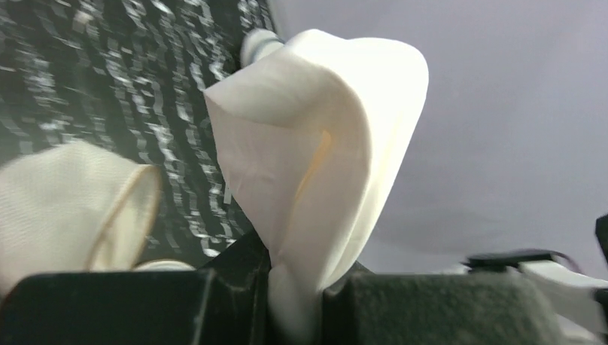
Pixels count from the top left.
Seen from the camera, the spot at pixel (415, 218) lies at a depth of 80 cm.
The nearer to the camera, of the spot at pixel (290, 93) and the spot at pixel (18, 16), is the spot at pixel (290, 93).
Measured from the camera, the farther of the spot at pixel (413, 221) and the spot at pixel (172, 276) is the spot at pixel (413, 221).
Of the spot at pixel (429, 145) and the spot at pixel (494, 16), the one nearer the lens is the spot at pixel (494, 16).
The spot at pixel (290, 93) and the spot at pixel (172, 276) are 6 cm apart.
